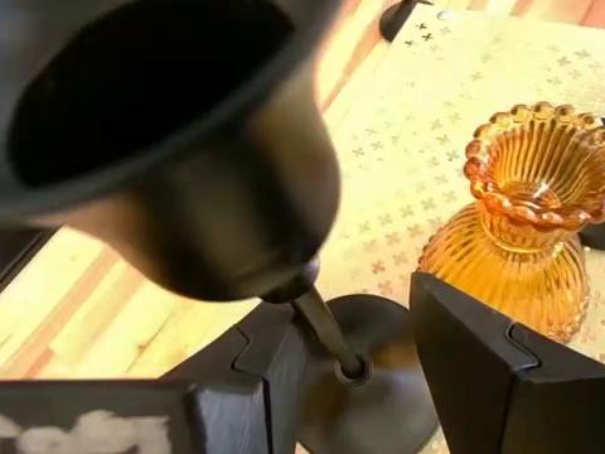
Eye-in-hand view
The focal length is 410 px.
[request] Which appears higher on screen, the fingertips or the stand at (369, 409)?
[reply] the fingertips
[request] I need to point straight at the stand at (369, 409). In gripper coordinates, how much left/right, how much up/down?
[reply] right: 0.004 m, down: 0.062 m
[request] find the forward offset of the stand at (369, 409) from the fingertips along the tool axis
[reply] 0.023 m
